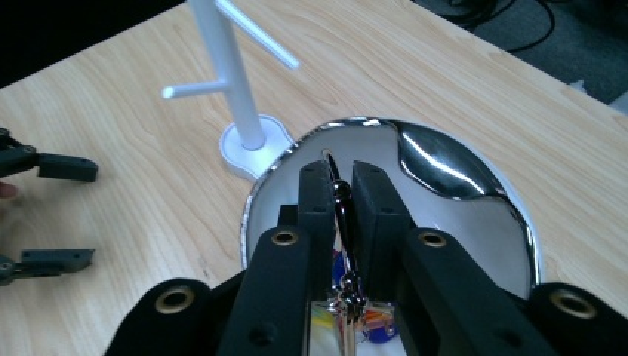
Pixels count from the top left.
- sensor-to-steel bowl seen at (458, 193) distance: 12.2 centimeters
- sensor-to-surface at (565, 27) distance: 127.5 centimeters
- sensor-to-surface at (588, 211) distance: 23.3 centimeters
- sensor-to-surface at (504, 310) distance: 5.2 centimeters
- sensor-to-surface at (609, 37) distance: 122.5 centimeters
